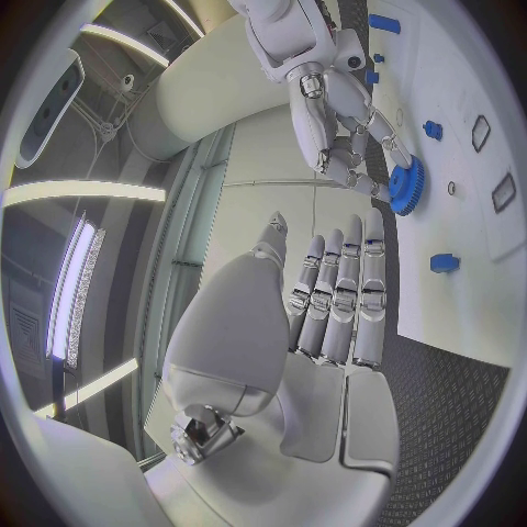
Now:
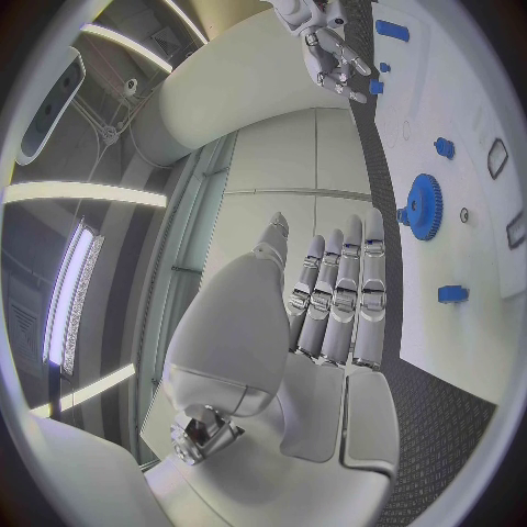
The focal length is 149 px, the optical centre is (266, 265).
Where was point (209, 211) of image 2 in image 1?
[208, 204]
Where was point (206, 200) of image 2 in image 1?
[205, 193]
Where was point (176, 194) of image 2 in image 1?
[175, 188]
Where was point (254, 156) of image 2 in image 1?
[252, 148]
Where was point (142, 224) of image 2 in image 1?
[141, 219]
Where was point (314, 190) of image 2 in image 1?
[313, 180]
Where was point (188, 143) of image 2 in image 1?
[186, 136]
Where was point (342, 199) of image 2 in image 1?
[340, 189]
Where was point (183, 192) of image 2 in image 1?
[182, 186]
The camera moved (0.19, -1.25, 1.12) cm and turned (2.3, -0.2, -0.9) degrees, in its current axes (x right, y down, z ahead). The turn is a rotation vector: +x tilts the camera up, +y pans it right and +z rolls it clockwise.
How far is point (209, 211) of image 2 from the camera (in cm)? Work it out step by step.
In image 1: (208, 204)
Lens distortion: too large to triangulate
Estimated depth ≈ 171.3 cm
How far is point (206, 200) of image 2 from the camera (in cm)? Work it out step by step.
In image 1: (205, 193)
Lens distortion: too large to triangulate
Estimated depth ≈ 180.5 cm
